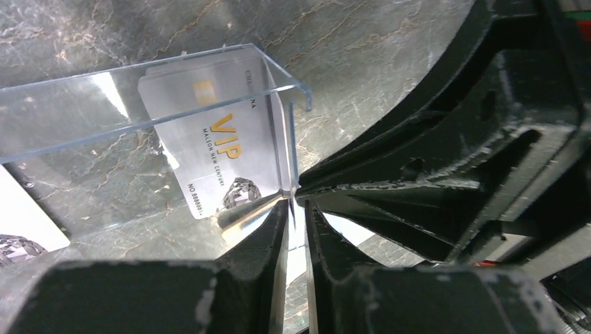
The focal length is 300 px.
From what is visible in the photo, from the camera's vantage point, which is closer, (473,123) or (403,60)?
(473,123)

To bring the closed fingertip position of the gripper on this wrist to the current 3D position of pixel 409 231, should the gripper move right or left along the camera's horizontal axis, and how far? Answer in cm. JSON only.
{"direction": "right", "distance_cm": 5.4}

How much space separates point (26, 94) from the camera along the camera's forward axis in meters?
0.13

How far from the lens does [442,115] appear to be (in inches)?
4.13

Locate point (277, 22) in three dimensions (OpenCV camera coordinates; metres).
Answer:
(-0.012, -0.075, 0.154)

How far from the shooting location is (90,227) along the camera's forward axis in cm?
17.9

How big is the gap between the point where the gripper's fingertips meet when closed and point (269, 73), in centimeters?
6.9

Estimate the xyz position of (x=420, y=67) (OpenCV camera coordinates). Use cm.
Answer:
(8.4, -7.1, 20.9)

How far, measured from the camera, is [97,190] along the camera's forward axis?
0.549 ft

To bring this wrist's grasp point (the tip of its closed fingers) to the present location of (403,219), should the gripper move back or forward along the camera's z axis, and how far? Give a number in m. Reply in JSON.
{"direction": "back", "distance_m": 0.019}

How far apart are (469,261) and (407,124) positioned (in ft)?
0.20

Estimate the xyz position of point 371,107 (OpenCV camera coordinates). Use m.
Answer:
(0.050, -0.043, 0.213)

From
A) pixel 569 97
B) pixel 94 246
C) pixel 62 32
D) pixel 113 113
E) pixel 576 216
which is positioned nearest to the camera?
pixel 569 97

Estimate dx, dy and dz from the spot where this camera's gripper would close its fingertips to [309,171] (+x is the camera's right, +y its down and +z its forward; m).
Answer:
(0.007, -0.017, 0.010)

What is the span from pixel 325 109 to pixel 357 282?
17.4 cm

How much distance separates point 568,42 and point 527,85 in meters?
0.01

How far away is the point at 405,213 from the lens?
132 millimetres

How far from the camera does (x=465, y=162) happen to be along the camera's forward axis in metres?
0.08

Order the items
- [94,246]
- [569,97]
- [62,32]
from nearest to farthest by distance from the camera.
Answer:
[569,97]
[62,32]
[94,246]

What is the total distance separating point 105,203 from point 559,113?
0.20m

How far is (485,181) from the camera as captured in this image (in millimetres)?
91

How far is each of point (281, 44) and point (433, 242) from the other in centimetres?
12.6

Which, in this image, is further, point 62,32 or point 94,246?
point 94,246

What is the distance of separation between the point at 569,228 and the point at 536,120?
0.05 meters

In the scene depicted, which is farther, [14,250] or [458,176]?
[14,250]

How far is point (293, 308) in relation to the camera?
13.37 inches

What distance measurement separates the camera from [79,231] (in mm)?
177
